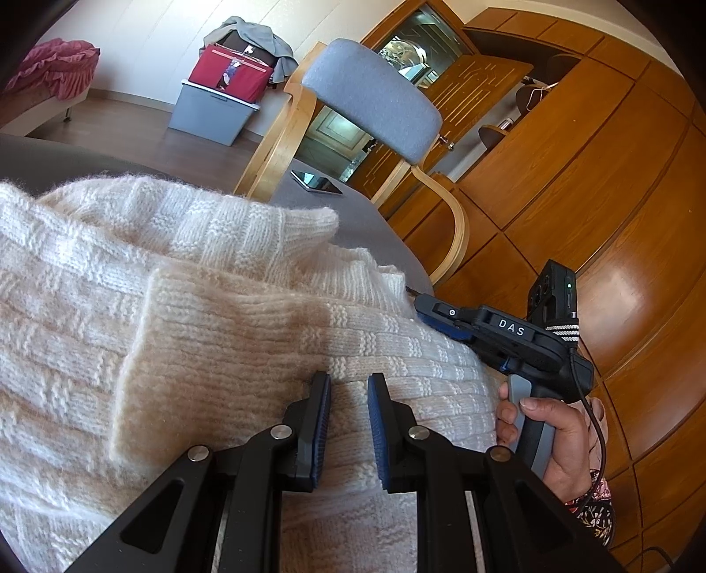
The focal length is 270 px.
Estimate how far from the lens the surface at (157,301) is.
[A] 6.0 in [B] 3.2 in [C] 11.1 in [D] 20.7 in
B
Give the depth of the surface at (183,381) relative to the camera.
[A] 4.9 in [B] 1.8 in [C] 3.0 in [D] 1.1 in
C
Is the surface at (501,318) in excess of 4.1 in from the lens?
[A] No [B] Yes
B
